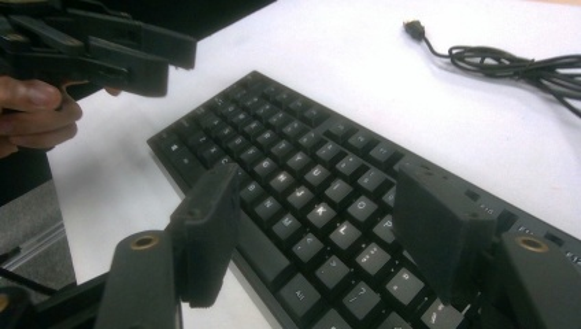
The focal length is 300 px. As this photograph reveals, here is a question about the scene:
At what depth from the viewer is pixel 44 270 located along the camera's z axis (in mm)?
1000

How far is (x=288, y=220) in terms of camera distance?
176mm

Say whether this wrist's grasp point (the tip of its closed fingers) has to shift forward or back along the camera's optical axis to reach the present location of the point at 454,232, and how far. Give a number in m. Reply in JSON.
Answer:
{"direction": "back", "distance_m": 0.041}

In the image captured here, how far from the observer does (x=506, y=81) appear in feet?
0.811

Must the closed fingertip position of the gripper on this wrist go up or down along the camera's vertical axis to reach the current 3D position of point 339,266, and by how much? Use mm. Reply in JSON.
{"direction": "down", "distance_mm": 45}

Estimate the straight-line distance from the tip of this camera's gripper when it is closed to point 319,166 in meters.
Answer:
0.085

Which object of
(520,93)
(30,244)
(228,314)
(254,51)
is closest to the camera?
(228,314)

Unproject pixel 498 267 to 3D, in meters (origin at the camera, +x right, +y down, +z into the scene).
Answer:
(0.045, 0.023, 0.064)

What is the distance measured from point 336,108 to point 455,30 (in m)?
0.171

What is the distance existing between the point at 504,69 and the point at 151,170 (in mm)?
310

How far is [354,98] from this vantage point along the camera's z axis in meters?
0.273

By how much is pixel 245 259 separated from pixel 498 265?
0.431 ft

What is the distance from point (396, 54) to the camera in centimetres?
30.8

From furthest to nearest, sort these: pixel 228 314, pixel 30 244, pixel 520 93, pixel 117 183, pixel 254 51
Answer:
pixel 30 244, pixel 254 51, pixel 117 183, pixel 520 93, pixel 228 314

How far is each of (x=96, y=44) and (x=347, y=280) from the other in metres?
0.182

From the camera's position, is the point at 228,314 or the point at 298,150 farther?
the point at 298,150

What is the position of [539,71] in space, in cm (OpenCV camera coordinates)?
(19.2, -7.2, 22.8)

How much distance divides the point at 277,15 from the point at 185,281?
1.455 feet

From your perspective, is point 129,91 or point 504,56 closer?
point 129,91

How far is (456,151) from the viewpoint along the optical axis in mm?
210

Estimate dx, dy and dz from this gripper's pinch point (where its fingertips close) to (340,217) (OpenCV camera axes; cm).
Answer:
(2.0, 2.4, 5.9)

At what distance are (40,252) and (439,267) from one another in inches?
54.17

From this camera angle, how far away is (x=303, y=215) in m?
0.178

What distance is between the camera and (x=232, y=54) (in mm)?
383

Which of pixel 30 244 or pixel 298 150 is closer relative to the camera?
pixel 298 150

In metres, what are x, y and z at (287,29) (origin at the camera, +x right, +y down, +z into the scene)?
(-0.004, -0.181, 0.398)

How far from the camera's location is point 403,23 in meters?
0.337
